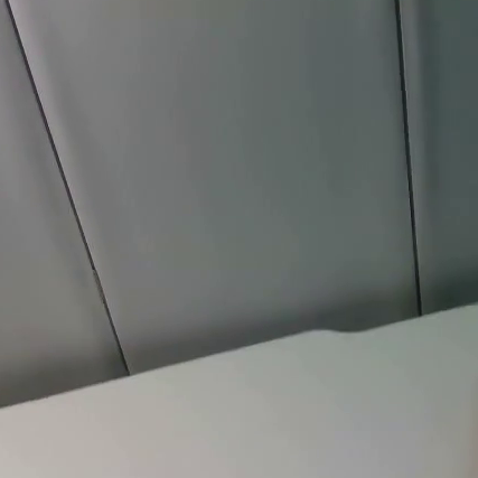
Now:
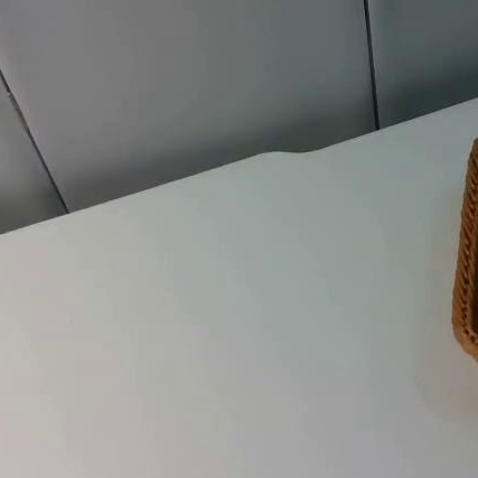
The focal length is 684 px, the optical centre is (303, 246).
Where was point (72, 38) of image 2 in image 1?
[154, 224]
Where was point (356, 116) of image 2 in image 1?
[400, 302]
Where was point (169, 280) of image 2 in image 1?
[216, 449]
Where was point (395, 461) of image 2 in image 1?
out of view
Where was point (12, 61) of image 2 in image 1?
[101, 240]
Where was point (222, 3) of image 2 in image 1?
[285, 201]
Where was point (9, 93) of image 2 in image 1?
[93, 266]
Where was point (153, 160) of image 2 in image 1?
[211, 331]
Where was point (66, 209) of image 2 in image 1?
[126, 372]
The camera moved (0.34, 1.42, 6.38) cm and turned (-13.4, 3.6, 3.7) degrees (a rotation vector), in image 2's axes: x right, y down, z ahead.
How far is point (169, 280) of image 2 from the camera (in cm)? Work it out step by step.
In image 1: (216, 449)
Lens distortion: small
Corrected for the turn = (216, 449) rotated by (13.4, -3.6, -3.7) degrees = (184, 291)
Shift in x = 184 - 169 = 15 px
Pixels from centre = 184 - 303 = -119 px
Depth = (focal length * move right - pixels from centre * move ahead) / shift = (684 * 0.34 - (-119) * 6.38) / 15 = (232.56 - (-759.22)) / 15 = 991.78 / 15 = 66.1 cm
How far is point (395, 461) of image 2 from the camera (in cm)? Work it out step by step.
In image 1: out of view, so can't triangulate
Depth by eye ≈ 47.4 cm
